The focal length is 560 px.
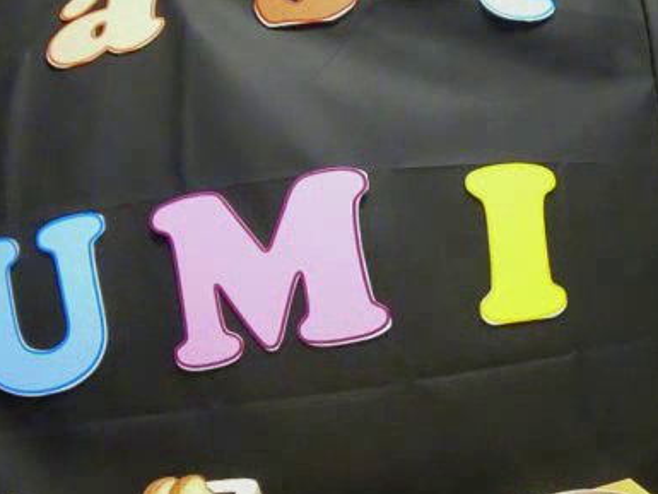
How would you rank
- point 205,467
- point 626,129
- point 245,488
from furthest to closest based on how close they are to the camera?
point 626,129 > point 205,467 > point 245,488

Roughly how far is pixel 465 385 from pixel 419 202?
0.361m

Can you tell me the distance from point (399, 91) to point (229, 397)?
652 millimetres

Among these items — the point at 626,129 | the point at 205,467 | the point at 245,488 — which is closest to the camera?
the point at 245,488

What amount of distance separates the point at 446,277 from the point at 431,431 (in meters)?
0.296

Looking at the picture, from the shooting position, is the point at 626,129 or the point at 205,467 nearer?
the point at 205,467

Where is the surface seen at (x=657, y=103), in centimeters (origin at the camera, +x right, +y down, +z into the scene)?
(70.7, -40.9, 105.4)

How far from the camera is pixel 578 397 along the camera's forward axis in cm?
89.5

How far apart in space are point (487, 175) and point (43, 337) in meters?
0.822

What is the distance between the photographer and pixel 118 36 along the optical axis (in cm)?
90.0

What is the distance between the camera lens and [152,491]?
0.567m

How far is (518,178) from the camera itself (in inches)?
37.45

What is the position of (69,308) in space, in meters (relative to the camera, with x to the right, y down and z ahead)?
(-0.433, 0.088, 0.820)

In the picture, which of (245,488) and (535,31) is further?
(535,31)

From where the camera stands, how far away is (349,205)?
90.1 centimetres

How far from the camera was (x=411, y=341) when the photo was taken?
34.54 inches

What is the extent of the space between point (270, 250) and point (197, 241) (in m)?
0.120

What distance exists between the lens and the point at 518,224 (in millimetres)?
935

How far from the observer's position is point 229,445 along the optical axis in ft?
2.709

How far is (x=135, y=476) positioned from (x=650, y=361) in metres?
1.000

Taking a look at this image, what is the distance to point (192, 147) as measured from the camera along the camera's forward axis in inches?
34.66

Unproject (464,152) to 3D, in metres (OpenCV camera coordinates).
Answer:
(0.231, -0.195, 0.951)
